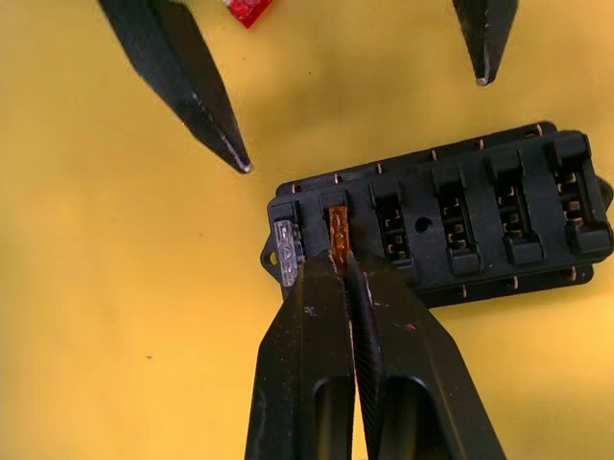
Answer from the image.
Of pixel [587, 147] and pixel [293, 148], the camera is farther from pixel [293, 148].
